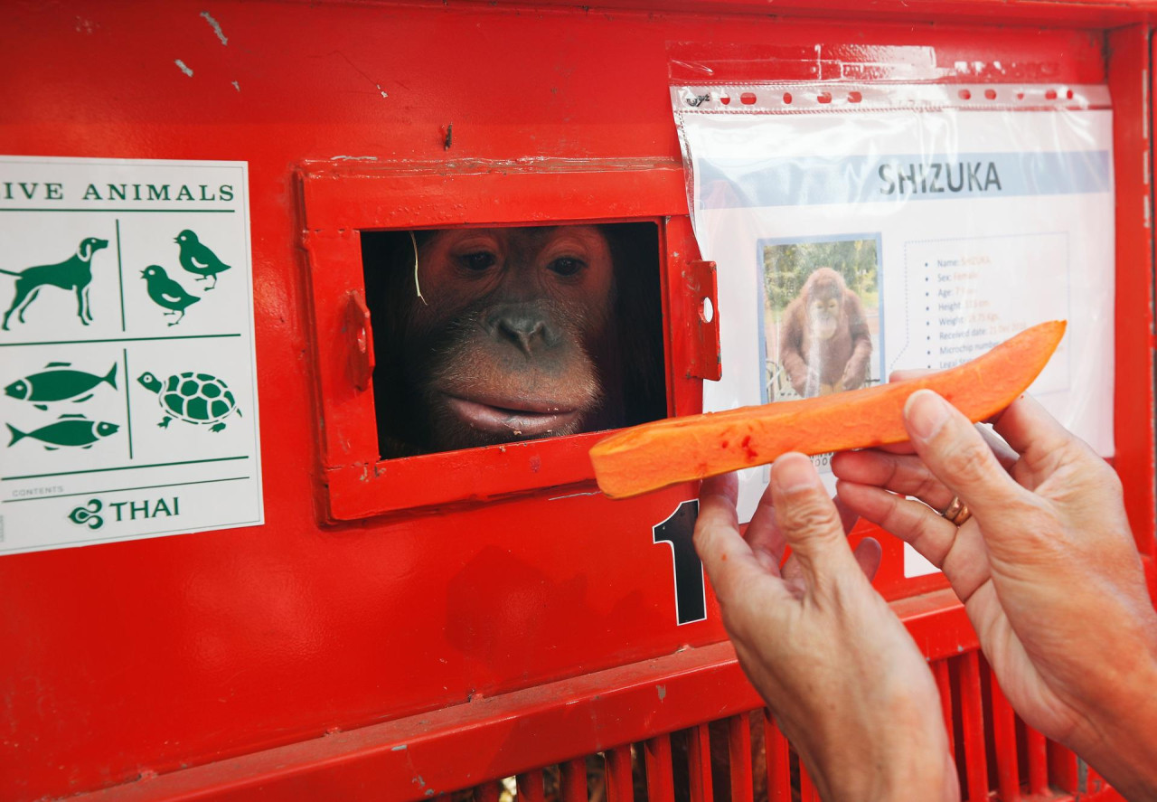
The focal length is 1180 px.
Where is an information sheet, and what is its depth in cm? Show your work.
Location: (905, 250)
Edge pixels: (700, 243), (1114, 253)
Size in pixels = sqrt((1114 - 700)^2 + (253 - 243)^2) = 414 px
Real size ≈ 23.3 cm
Distance from the camera = focal length * real size / size in pixels = 1180 * 23.3 / 414 = 66.4 cm
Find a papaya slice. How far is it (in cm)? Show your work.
Location: (813, 421)
Edge pixels: (597, 474), (1056, 348)
Size in pixels = sqrt((1056 - 597)^2 + (474 - 348)^2) = 476 px
Real size ≈ 20.5 cm
Distance from the camera = focal length * real size / size in pixels = 1180 * 20.5 / 476 = 50.8 cm
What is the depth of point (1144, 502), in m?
0.731
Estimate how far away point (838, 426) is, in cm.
51.3
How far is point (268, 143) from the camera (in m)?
0.522
